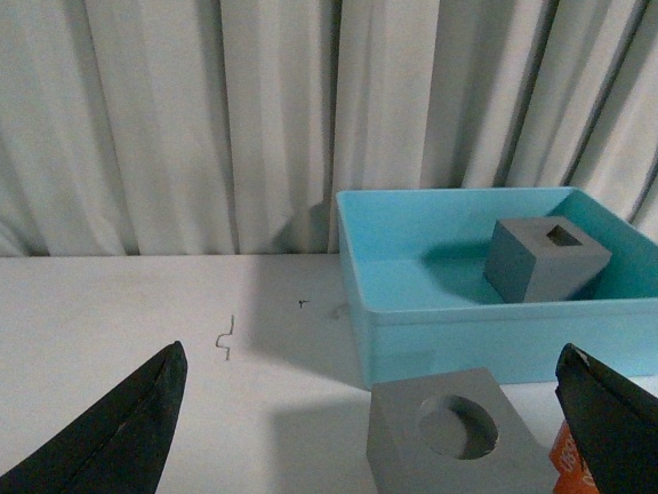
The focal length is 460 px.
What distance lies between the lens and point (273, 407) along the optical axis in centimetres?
40.4

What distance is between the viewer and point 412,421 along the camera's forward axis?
296 mm

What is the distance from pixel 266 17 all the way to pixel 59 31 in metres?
0.211

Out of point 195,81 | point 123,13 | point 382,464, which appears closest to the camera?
point 382,464

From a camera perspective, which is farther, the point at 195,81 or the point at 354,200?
the point at 354,200

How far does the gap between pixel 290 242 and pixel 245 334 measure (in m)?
0.169

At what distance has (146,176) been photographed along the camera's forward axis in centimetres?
54.7

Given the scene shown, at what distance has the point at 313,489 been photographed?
1.113 feet

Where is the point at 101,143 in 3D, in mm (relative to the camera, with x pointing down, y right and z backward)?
(-122, -269, -532)

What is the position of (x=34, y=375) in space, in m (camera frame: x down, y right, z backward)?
(0.125, -0.285, -0.432)

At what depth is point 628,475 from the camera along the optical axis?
0.081 m

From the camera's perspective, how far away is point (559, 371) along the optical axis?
0.101 m

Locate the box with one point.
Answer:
(504, 316)

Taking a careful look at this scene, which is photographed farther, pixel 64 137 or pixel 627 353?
pixel 64 137

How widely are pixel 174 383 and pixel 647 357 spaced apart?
1.545 feet

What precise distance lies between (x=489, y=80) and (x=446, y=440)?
39.7 centimetres

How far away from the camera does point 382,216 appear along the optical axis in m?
0.578

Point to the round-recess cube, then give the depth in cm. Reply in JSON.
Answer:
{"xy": [458, 445], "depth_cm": 29.7}

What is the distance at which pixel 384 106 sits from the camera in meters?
0.506
